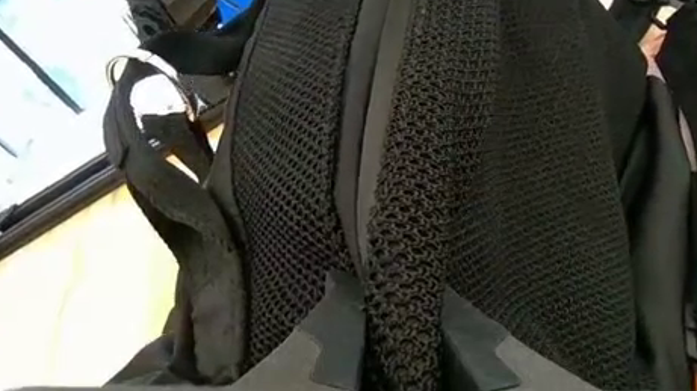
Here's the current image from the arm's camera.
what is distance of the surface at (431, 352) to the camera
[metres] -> About 0.08m.
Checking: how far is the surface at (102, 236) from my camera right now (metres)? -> The camera is 0.56m from the surface at (102, 236).
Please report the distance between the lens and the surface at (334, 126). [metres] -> I'd say 0.12m.
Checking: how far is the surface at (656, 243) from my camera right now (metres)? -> About 0.23m from the camera.
